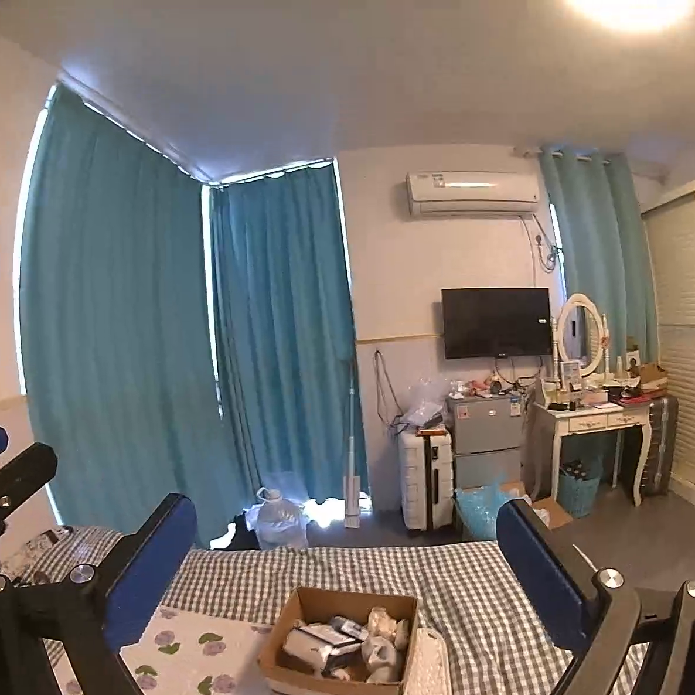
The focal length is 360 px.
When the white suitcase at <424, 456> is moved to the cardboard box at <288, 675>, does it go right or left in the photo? left
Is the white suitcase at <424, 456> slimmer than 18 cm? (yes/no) no
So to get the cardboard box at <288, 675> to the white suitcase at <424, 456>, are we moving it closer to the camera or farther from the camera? farther
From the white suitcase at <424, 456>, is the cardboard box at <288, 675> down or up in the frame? down
